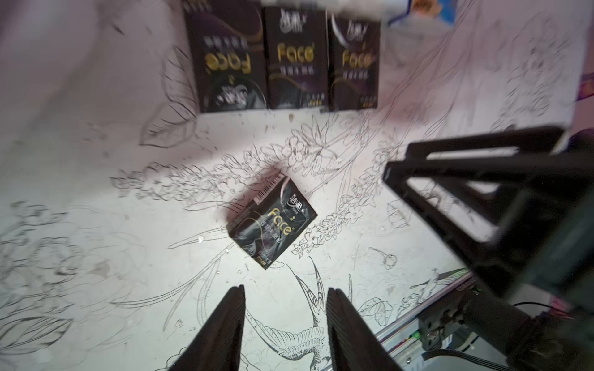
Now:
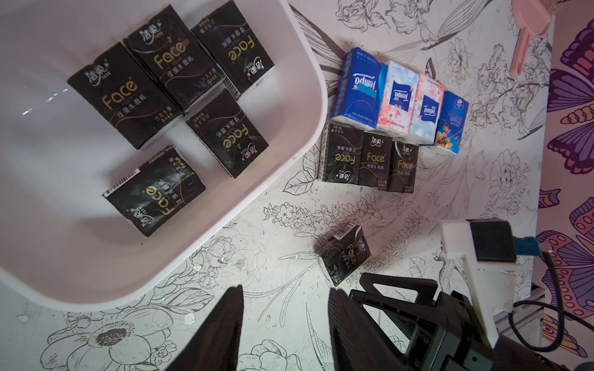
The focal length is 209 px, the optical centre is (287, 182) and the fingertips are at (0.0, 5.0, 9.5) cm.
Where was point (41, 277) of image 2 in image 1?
out of view
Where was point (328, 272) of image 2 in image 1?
[248, 253]
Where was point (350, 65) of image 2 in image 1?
out of view
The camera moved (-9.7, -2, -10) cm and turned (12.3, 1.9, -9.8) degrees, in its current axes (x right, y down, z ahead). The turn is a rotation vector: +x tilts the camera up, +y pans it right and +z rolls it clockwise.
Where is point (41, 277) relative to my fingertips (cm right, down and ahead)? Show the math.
Same point in image 1: out of view, so can't triangulate
Depth ≈ 13.0 cm
Right of the camera ≈ -15.3 cm
Down from the camera ≈ 5.6 cm
From the fingertips = (right, down, depth) - fingertips = (-15.3, 5.6, 13.0) - (0.0, 5.0, 9.5) = (-15.3, 0.6, 3.5) cm
Would the fingertips close on that exact spot? no
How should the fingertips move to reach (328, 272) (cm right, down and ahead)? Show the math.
Same point in image 1: (248, 253)
Lens distortion: small
With the camera's turn undone = (248, 253) rotated by (-12.3, -1.9, 9.8) degrees = (220, 299)
Disparity in x = 220 - 328 = -108 px
Pixels from centre = 220 - 287 = -67 px
Depth = (focal length · move right - pixels from centre · move ahead) / disparity = (209 · (-9.7) - (-67) · (-10)) / (-108) = (-2027.3 - 670) / (-108) = -2697.3 / (-108) = 25.0 cm
Right of the camera ≈ 5.0 cm
Down from the camera ≈ 10.2 cm
From the fingertips = (right, down, depth) - fingertips = (5.0, 10.2, 25.0) - (0.0, 5.0, 9.5) = (5.0, 5.2, 15.5) cm
Would the fingertips close on that exact spot? no
